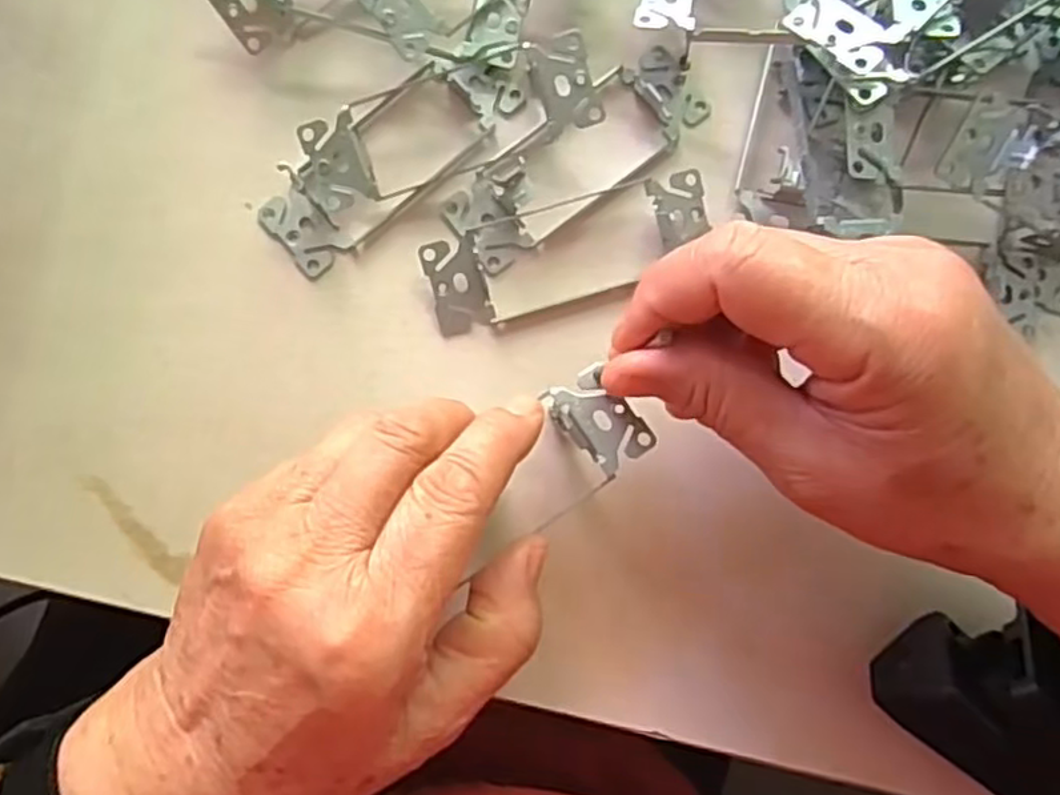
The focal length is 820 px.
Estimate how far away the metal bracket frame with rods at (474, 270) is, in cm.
30.0
